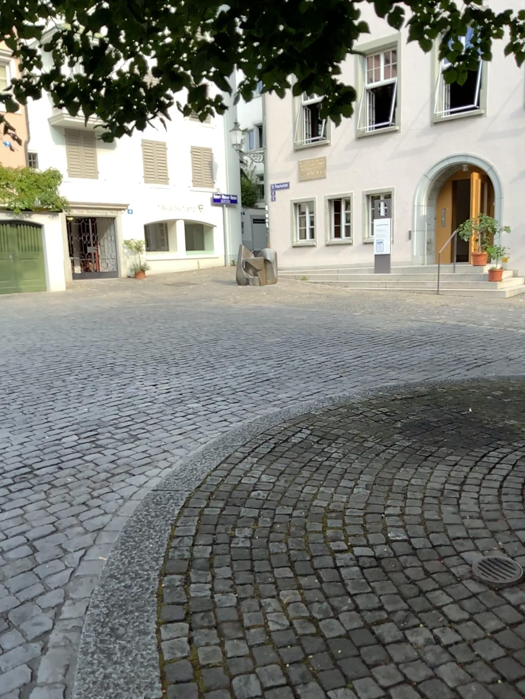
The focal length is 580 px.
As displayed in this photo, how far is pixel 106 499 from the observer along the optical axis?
3410mm

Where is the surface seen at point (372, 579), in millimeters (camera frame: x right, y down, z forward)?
(455, 973, 2430)

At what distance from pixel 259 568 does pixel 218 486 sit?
88cm

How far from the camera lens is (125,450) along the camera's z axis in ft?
13.8

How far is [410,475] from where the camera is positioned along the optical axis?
11.4ft

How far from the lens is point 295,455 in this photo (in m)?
3.82

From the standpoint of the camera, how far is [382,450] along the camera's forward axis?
3895 millimetres

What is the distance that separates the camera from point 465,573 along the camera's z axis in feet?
8.02

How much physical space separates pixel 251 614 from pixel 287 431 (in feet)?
7.10

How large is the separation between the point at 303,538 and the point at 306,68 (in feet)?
9.45

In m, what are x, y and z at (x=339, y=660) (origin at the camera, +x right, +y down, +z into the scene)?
(0.26, 1.06, 1.96)

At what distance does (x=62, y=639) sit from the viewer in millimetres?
2201

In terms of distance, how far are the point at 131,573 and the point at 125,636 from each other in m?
0.40

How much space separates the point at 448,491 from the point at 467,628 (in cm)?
116

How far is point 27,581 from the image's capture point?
103 inches

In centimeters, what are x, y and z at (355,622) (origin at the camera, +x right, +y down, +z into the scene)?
(34, 102, 215)

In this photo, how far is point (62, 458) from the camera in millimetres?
4113
